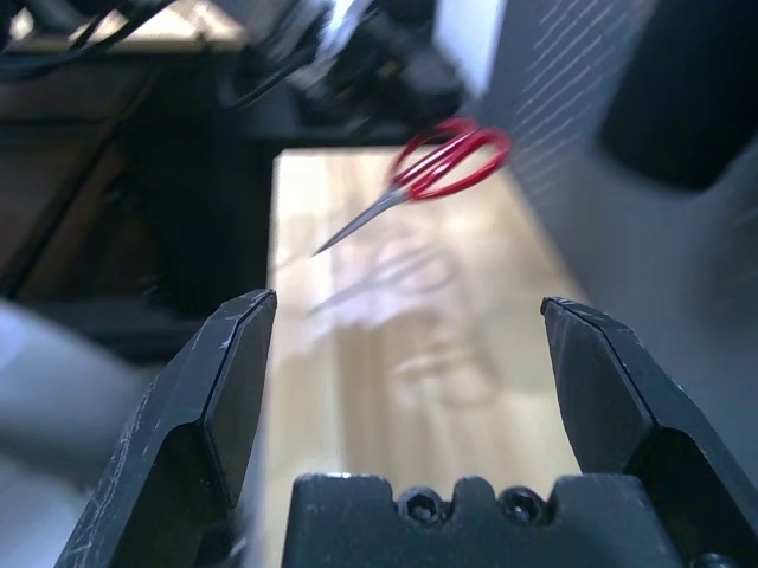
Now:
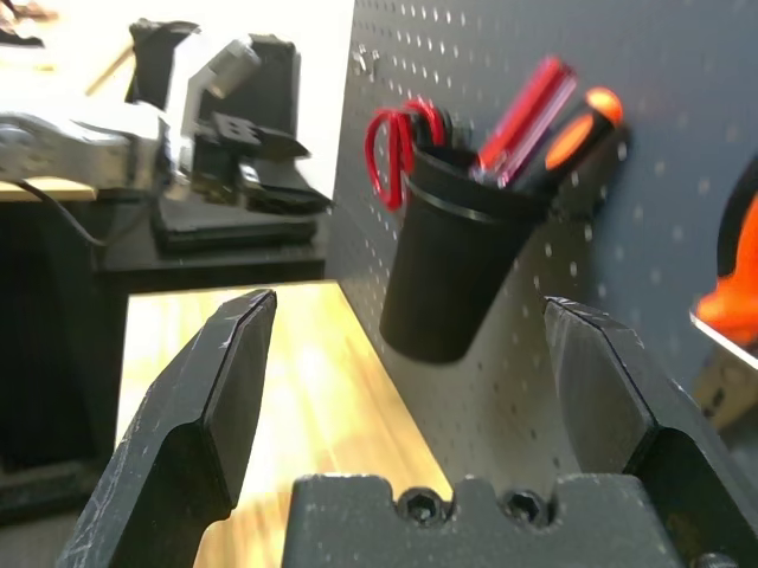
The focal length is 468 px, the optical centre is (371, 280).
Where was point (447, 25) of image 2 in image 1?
out of view
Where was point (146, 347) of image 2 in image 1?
[293, 199]
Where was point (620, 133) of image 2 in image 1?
out of view
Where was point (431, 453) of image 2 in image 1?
hidden
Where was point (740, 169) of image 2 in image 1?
out of view
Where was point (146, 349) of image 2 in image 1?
[293, 201]
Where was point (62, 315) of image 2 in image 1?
[213, 179]
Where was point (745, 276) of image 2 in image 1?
out of view
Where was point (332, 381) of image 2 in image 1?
[483, 249]
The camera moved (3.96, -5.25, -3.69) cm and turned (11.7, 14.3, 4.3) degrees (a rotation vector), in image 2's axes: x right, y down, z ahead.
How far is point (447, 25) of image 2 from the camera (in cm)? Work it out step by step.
In image 1: out of view, so can't triangulate
Estimated depth ~ 40.4 cm
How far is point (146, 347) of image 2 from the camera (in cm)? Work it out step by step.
In image 1: (293, 199)
Lens distortion: small
Corrected for the turn = (293, 199) rotated by (-11.7, -14.3, -4.3) degrees = (164, 304)
Shift in y = 304 - 347 = -43 px
Pixels from centre = 304 - 280 = 24 px
Depth = (focal length * move down - pixels from centre * move ahead) / shift = (468 * (-5.25) - 24 * (-3.69)) / (-43) = (-2457 - (-88.56)) / (-43) = -2368.44 / (-43) = 55.1 cm
